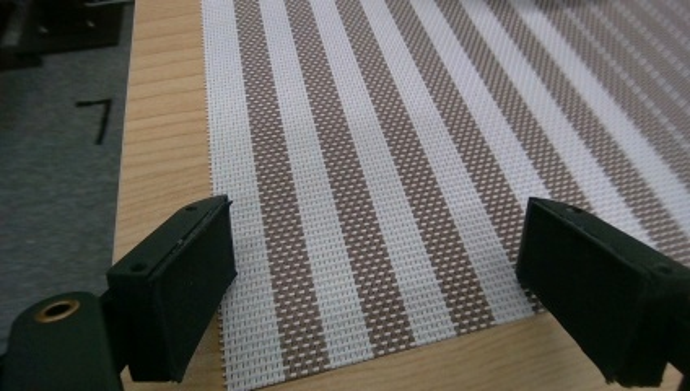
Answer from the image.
pixel of the striped woven placemat: column 423, row 153
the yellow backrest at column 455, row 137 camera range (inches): yellow backrest not found
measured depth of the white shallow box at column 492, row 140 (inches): not in this picture
distance between pixel column 223, row 243 and pixel column 280, row 263 (inches): 0.9
